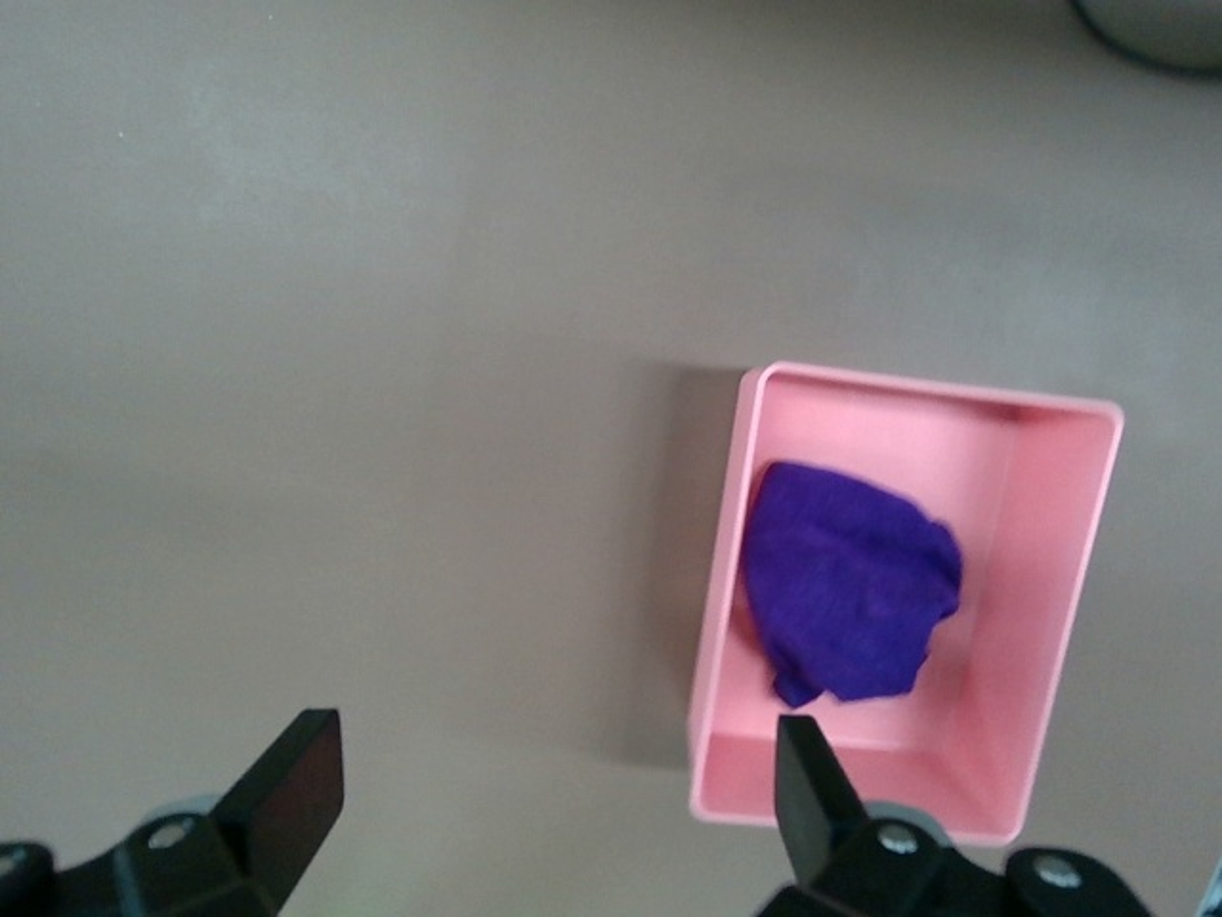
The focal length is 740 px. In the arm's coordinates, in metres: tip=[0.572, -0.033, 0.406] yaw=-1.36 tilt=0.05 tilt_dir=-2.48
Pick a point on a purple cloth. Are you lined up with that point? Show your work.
Purple cloth: at (854, 577)
Going straight down, the gripper lands at: (585, 455)
Gap right in the picture ≈ 0.204 m
Gap up in the picture ≈ -0.095 m
Picture right, in the arm's axes = (cos(yaw), sin(yaw)) = (cos(-1.36), sin(-1.36)) = (0.209, -0.978)
Picture up, in the arm's axes = (-sin(yaw), cos(yaw)) = (0.978, 0.209)
Move = gap right · picture right + gap up · picture up = 0.204 · (0.209, -0.978) + (-0.095) · (0.978, 0.209) = (-0.050, -0.219) m
New position = tip + move = (0.572, -0.033) + (-0.050, -0.219) = (0.522, -0.252) m
Distance to move = √((-0.050)² + (-0.219)²) = 0.225 m
Lined up (within 0.02 m)? 0.225 ≥ 0.02, so no
